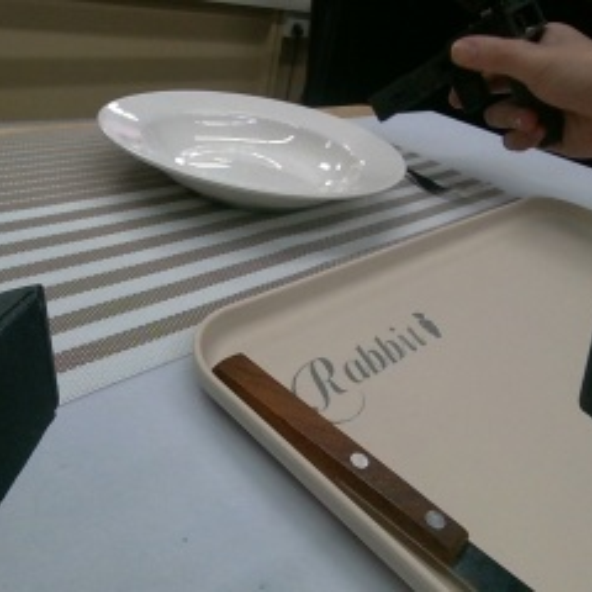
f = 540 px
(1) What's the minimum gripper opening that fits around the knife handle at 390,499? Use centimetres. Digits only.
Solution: 1.3
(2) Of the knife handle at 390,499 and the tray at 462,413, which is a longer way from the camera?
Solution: tray
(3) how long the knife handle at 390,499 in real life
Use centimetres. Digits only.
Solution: 9.7
